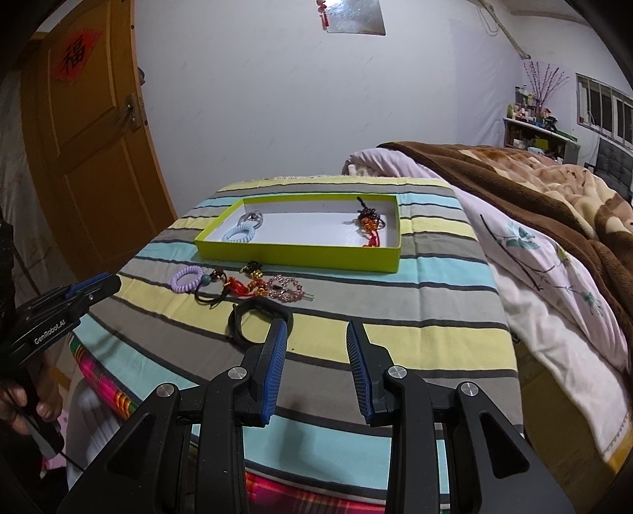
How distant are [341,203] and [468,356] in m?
0.300

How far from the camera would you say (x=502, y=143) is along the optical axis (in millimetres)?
1581

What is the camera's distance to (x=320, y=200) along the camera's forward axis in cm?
40.0

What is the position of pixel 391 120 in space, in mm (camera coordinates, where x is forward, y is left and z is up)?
(1337, -506, 954)

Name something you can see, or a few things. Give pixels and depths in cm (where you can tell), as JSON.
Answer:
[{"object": "green tray", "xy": [300, 253], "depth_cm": 28.3}, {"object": "bed", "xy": [554, 221]}]

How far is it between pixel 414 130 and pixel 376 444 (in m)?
1.784

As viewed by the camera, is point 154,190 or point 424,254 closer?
point 424,254

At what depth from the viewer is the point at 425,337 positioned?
0.193 metres

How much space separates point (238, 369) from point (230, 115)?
4.767ft

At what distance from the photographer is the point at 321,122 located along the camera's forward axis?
127.3 centimetres

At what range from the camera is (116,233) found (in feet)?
3.392

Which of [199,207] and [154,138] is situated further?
[154,138]

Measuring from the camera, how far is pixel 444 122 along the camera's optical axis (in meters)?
1.399

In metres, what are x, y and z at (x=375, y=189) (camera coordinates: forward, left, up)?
(0.469, -0.124, 0.154)

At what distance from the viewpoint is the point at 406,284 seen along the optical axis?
0.250 metres

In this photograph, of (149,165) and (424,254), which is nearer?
(424,254)

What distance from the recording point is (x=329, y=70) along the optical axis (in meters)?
1.086

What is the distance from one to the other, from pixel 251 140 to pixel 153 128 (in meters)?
0.631
